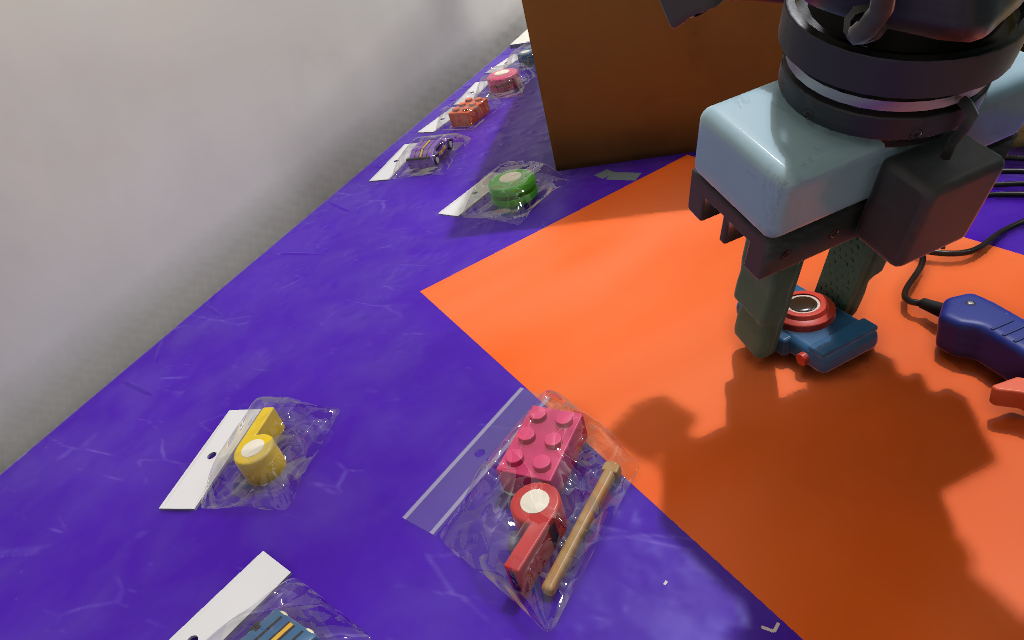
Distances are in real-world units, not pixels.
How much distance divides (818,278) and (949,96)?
0.178 metres

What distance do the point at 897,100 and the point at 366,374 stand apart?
295 millimetres

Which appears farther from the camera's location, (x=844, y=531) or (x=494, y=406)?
(x=494, y=406)

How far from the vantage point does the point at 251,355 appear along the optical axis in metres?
0.439

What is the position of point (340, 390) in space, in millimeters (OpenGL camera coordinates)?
(-99, -41, -386)

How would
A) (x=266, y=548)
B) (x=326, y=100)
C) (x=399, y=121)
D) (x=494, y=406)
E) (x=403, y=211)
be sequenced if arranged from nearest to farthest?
(x=266, y=548) → (x=494, y=406) → (x=403, y=211) → (x=326, y=100) → (x=399, y=121)

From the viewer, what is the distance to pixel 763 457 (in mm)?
280

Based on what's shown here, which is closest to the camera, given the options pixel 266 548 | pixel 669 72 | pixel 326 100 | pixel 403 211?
pixel 266 548

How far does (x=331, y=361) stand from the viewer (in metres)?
0.412

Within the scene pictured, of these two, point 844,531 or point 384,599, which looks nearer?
point 844,531

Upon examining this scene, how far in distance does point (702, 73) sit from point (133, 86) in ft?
1.373

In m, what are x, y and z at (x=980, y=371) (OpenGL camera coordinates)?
(0.204, -0.022, -0.291)

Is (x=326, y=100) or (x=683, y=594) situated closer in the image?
(x=683, y=594)

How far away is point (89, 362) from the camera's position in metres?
0.472

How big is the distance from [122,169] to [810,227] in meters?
0.468

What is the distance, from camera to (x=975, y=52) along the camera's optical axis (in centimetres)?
18.6

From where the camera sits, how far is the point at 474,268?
1.520 ft

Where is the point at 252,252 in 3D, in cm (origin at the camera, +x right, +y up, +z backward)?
(-23.2, 6.0, -59.7)

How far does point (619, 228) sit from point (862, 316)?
6.83 inches

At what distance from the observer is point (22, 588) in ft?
1.042

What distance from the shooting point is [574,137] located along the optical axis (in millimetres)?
542

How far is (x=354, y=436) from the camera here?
0.351m

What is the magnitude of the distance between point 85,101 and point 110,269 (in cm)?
11.6
